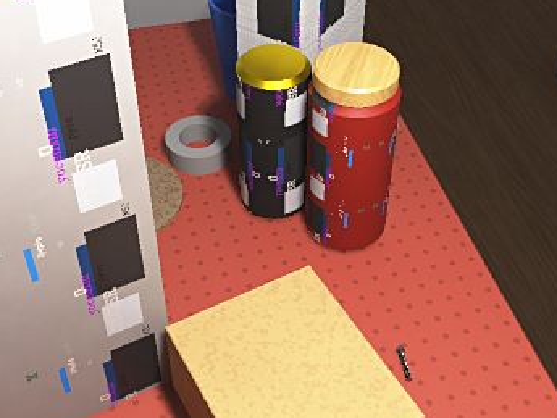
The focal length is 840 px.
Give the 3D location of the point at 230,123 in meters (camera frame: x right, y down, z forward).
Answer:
(-0.043, -0.076, 0.743)

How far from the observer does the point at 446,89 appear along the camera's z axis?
1.972 m

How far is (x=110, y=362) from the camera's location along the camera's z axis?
51.4cm

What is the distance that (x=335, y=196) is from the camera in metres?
0.593

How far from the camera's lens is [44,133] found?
0.382m

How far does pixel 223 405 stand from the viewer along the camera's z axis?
474mm

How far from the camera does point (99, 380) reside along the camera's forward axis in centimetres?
52.0

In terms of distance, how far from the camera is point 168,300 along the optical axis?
1.981 ft

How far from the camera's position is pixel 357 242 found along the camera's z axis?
2.052 feet

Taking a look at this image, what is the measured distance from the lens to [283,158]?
610mm
